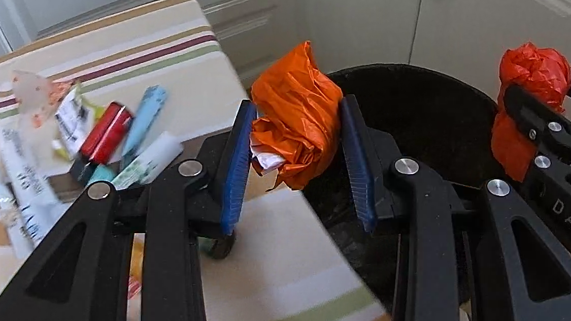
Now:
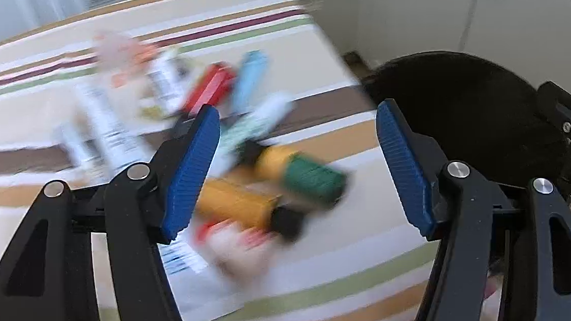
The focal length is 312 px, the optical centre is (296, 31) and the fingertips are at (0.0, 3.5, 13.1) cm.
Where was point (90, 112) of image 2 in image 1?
[4, 155]
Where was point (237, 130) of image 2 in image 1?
[125, 174]
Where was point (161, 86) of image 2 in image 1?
[66, 127]
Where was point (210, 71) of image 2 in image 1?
[105, 111]
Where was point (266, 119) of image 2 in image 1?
[152, 163]
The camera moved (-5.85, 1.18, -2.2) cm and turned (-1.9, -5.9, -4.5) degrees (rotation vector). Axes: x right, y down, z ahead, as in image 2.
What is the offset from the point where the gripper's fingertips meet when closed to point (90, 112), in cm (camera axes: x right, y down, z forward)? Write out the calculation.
Match in image 1: (4, 155)
Lens distortion: too large to triangulate
Depth by eye ≈ 19.2 cm
Right of the camera ≈ -15.6 cm
Down from the camera ≈ 6.1 cm
Offset = (right, down, depth) − fingertips = (-15.6, 6.1, 19.2) − (0.0, 3.5, 13.1) = (-15.6, 2.6, 6.1) cm
Between the fingers? no
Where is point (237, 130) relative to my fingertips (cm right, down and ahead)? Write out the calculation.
Match in image 1: (125, 174)
Lens distortion: too large to triangulate
Depth by eye ≈ 19.6 cm
Right of the camera ≈ -3.9 cm
Down from the camera ≈ 6.5 cm
Offset = (right, down, depth) − fingertips = (-3.9, 6.5, 19.6) − (0.0, 3.5, 13.1) = (-3.9, 3.0, 6.5) cm
Between the fingers? no
